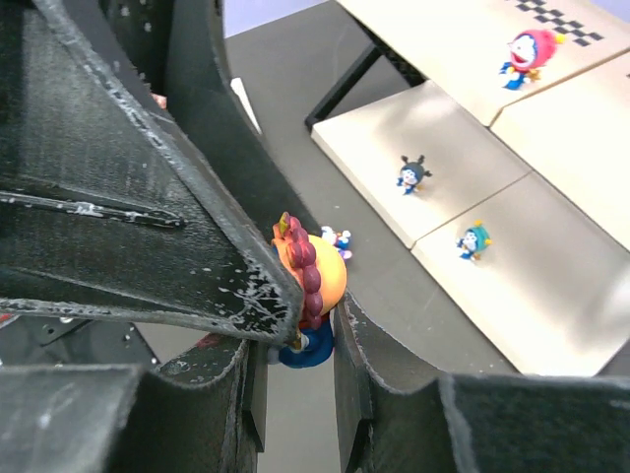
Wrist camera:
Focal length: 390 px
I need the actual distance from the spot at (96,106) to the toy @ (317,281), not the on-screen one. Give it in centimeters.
7.1 cm
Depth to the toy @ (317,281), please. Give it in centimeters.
11.5 cm
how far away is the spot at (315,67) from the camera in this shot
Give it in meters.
0.684 m
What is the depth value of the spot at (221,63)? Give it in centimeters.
15.5 cm
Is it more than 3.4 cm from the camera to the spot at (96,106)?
yes
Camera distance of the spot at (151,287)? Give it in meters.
0.086 m
